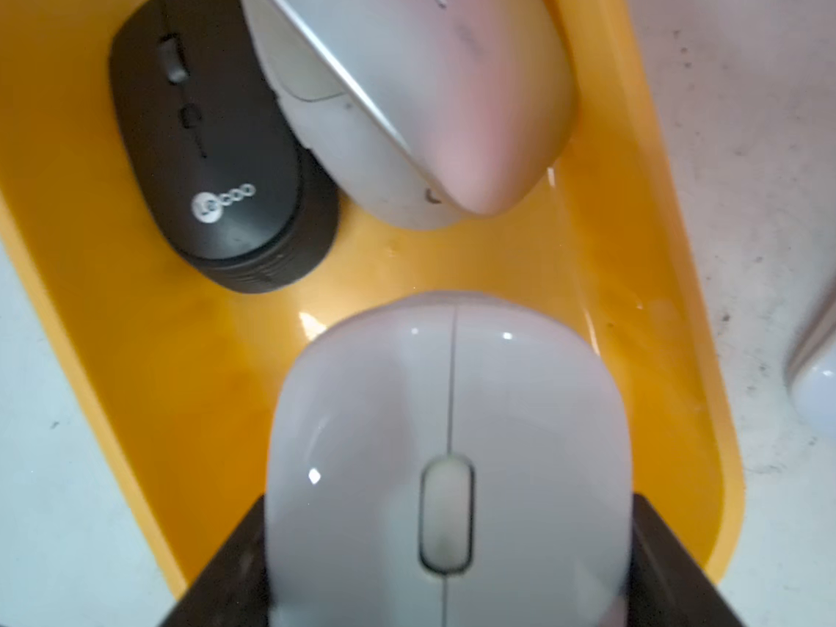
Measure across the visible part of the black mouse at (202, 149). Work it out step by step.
Real span ≈ 5.5 cm
Edges: (138, 182), (279, 110)
Span in pixels = sqrt((279 - 138)^2 + (182 - 110)^2) = 158 px
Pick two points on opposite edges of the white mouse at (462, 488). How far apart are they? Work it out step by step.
Real span ≈ 5.1 cm
Edges: (266, 488), (631, 488)
Span in pixels = 631 - 266 = 365 px
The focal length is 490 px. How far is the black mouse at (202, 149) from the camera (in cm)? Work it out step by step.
Depth = focal length * real span / span in pixels = 490 * 5.5 / 158 = 17.1 cm
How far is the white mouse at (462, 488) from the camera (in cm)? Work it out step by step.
Depth = focal length * real span / span in pixels = 490 * 5.1 / 365 = 6.8 cm
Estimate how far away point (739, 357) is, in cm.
20.6
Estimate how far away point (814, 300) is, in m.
0.20
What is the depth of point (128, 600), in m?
0.23
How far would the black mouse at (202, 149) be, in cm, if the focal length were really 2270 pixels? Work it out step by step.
Depth = focal length * real span / span in pixels = 2270 * 5.5 / 158 = 79.0 cm
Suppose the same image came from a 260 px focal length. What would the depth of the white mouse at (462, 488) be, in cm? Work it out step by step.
Depth = focal length * real span / span in pixels = 260 * 5.1 / 365 = 3.6 cm
